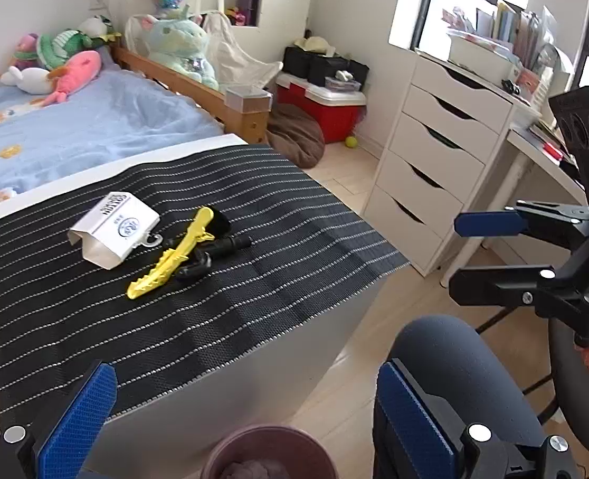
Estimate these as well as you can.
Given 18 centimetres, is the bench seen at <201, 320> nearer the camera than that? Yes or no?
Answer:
No
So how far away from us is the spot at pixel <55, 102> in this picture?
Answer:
~77.8 centimetres
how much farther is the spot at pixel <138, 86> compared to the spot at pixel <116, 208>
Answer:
~49.5 centimetres
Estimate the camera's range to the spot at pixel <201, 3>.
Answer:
~114.3 centimetres
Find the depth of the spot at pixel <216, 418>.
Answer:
~31.8 centimetres
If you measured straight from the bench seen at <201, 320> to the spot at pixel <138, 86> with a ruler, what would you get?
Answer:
~79.9 centimetres
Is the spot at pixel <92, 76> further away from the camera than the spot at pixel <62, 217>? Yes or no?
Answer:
Yes
